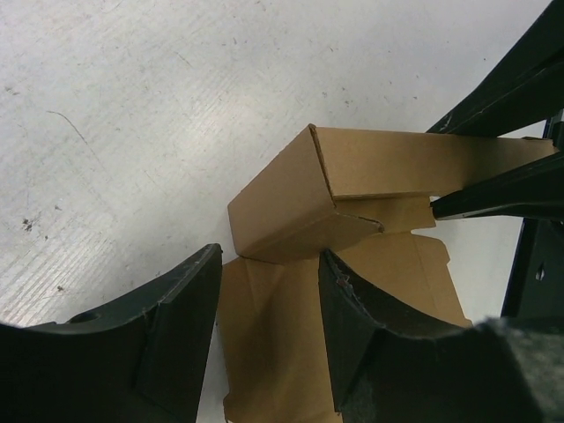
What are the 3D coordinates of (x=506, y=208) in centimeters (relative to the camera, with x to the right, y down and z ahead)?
(9.5, -0.3, 14.4)

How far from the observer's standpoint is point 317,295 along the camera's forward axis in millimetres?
181

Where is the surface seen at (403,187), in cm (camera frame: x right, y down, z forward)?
(4.3, -1.0, 12.1)

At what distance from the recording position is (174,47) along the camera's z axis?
0.18 m

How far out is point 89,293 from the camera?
14.1 centimetres

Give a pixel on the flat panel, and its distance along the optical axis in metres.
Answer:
[272, 345], 0.164 metres

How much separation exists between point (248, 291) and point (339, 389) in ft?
0.26

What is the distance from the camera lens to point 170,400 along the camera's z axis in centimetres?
8.6

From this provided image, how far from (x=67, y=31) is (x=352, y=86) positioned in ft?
0.56

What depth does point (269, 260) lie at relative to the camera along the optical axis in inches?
6.57

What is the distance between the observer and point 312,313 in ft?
0.58

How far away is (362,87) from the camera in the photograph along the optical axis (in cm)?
24.3

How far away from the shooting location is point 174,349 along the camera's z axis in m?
0.09

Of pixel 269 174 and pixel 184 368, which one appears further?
pixel 269 174

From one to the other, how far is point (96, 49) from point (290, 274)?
0.472ft

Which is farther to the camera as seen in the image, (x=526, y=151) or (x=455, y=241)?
(x=455, y=241)

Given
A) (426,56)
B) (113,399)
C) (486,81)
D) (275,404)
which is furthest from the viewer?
(426,56)

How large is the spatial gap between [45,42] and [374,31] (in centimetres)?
21.9
